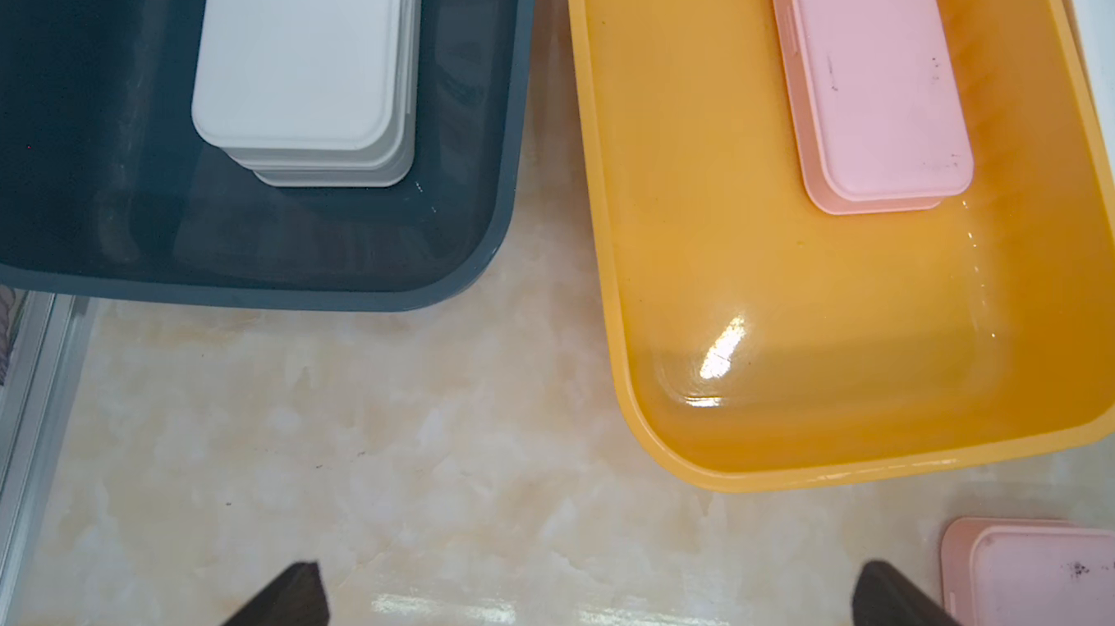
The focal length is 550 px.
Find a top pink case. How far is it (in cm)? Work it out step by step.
Pixel: (870, 79)
Edge pixels: (781, 49), (941, 22)
Size in the image = √((941 − 781)² + (49 − 22)²) = 162 px
Actual size ≈ 9.1 cm
Depth = focal length × actual size / size in the image = 550 × 9.1 / 162 = 30.9 cm
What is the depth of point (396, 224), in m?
0.311
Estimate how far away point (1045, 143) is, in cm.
28.0
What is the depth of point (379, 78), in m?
0.257
